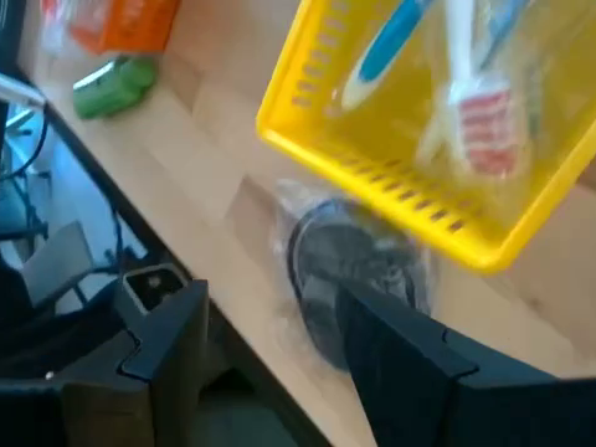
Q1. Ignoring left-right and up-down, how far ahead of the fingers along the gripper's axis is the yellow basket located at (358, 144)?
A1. 97 mm

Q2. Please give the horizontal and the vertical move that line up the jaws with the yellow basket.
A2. right: 46 mm; up: 24 mm

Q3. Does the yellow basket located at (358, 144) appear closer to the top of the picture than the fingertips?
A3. yes

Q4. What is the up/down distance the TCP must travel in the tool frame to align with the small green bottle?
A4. up: 44 mm

